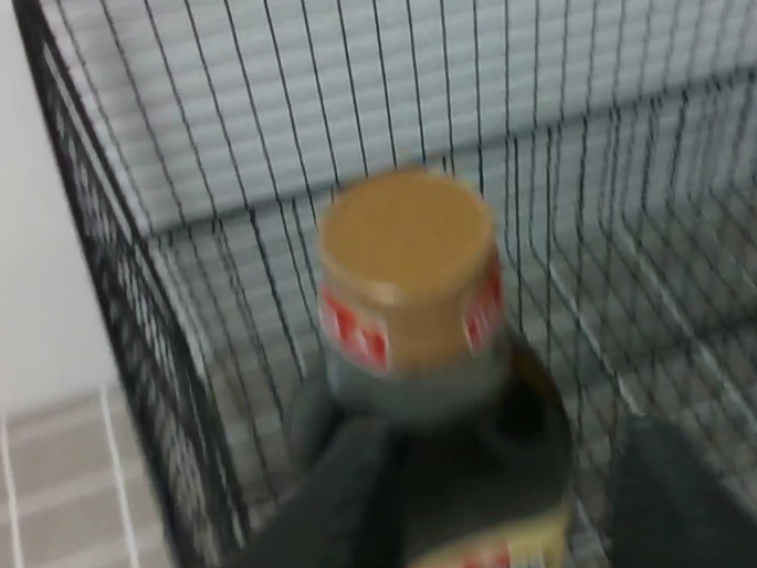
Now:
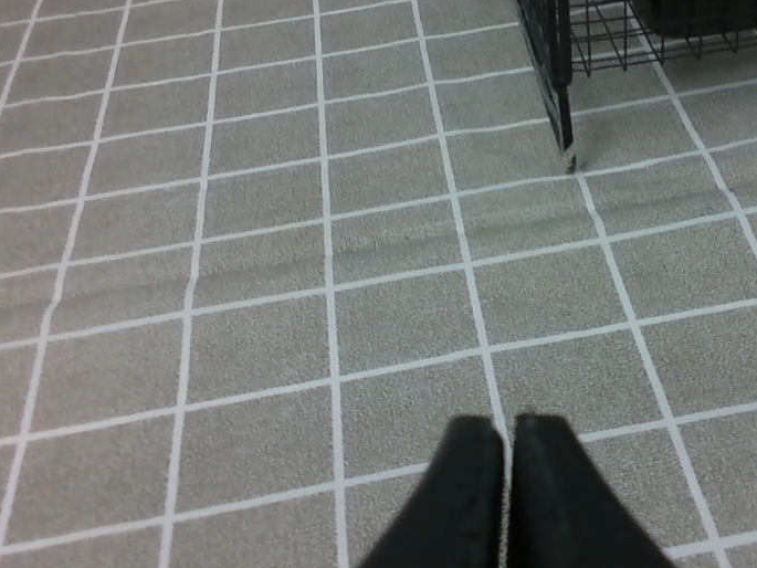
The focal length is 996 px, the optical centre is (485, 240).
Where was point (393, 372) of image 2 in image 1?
out of view
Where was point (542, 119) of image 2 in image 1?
out of view
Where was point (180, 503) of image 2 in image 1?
out of view
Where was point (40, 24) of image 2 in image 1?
out of view
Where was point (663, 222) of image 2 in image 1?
out of view
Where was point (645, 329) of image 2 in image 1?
out of view
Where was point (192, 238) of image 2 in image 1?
out of view
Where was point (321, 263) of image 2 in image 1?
out of view
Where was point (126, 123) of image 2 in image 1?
out of view
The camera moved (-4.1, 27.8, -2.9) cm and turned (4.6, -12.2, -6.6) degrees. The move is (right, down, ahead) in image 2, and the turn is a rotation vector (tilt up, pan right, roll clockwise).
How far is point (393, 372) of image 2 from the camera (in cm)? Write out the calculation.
Match in image 1: out of view, so can't triangulate
Depth ≈ 31.0 cm
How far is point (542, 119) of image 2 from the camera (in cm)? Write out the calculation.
Match in image 1: out of view, so can't triangulate
Depth ≈ 40.4 cm
